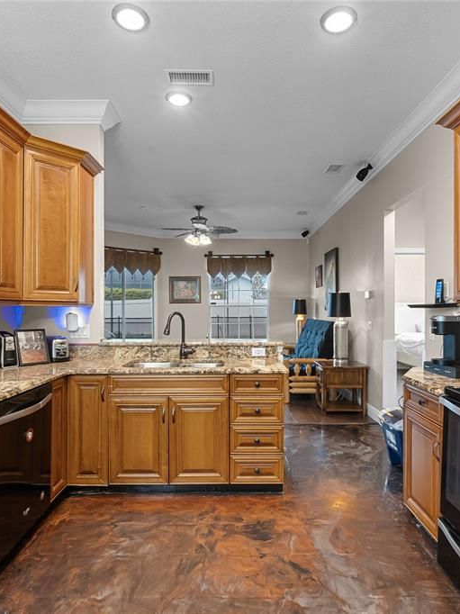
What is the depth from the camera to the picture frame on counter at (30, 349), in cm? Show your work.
Opposite edges: (29, 329), (35, 365)
Real size across the line of sight ≈ 27.4 cm
Size in pixels = √((35 − 29)² + (365 − 329)²) = 36 px
Focal length ≈ 400 px
Distance from the camera = focal length × real size / size in pixels = 400 × 27.4 / 36 = 304.4 cm
